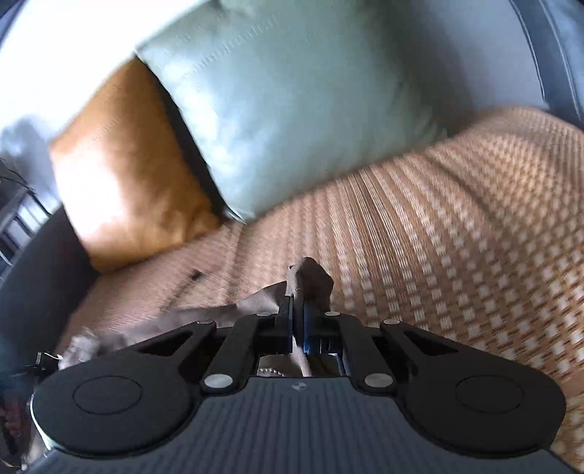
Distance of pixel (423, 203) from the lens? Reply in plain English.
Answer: Approximately 25.6 cm.
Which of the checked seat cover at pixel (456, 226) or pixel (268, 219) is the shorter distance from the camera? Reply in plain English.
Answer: The closer one is the checked seat cover at pixel (456, 226).
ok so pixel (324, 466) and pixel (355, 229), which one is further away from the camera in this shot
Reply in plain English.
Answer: pixel (355, 229)
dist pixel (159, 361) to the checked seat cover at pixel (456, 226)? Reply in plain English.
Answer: That's roughly 24.0 cm.
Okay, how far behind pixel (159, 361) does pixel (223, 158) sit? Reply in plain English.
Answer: About 36.8 cm.
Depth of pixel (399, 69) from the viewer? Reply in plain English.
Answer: It's roughly 34.2 cm from the lens.
